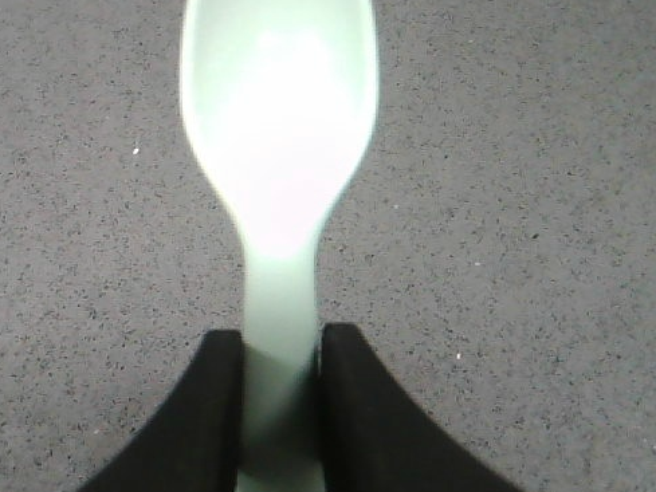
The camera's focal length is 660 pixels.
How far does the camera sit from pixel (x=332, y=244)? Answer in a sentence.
Pixel (x=332, y=244) is at a depth of 0.481 m.

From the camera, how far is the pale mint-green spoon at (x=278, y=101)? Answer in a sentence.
The camera sees the pale mint-green spoon at (x=278, y=101) at a depth of 0.102 m.

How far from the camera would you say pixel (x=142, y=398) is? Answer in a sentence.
The z-distance from the camera to pixel (x=142, y=398) is 0.414 m.

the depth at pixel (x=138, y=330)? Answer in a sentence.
The estimated depth of pixel (x=138, y=330) from the camera is 0.431 m.

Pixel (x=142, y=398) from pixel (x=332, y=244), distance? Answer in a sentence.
A string stretched from pixel (x=142, y=398) to pixel (x=332, y=244) would measure 0.166 m.

